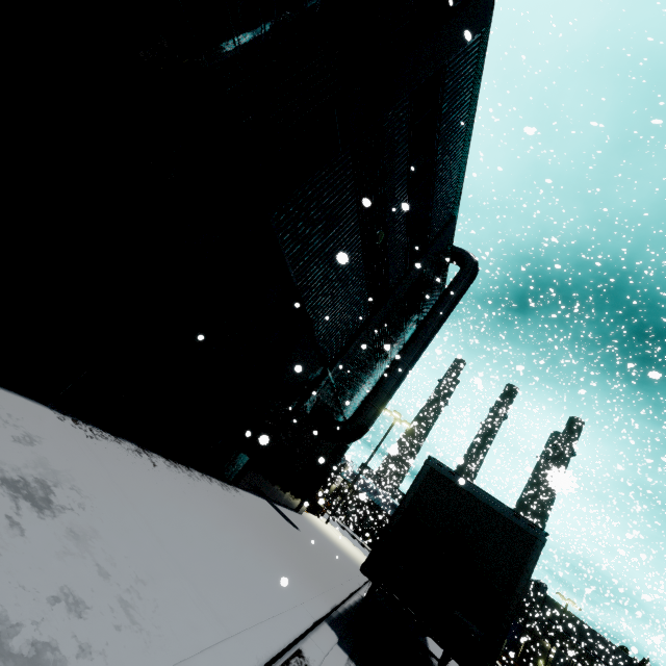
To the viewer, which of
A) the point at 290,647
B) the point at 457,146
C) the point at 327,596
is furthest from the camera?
the point at 457,146

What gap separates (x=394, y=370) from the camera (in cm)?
1511

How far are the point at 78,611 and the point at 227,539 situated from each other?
12.7 ft

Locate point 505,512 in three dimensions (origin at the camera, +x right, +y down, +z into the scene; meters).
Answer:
(3.61, 3.77, 6.98)

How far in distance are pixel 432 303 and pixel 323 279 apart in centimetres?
1259

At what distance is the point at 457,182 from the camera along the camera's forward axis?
14.7 m

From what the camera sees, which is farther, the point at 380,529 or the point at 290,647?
the point at 380,529

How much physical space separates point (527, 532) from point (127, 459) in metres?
7.70

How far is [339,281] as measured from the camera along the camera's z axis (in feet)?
34.5

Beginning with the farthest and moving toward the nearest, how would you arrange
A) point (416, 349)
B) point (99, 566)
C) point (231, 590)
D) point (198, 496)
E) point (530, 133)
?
point (416, 349)
point (198, 496)
point (231, 590)
point (530, 133)
point (99, 566)

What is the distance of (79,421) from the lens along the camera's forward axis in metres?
5.41

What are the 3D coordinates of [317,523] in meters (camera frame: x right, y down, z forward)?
(-0.92, 11.67, 20.36)

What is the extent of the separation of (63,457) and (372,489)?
205 ft

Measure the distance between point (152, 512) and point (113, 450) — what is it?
1594 mm

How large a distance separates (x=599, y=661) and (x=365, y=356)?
55.6m

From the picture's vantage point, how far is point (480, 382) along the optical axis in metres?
7.26

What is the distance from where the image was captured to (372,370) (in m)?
17.2

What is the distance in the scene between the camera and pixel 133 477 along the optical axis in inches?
200

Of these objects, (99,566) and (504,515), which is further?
(504,515)

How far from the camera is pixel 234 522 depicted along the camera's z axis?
23.1ft

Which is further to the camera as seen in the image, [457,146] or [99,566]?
[457,146]

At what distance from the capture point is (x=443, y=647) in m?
6.02

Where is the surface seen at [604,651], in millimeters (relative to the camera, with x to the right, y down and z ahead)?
(33249, 39121, 40844)
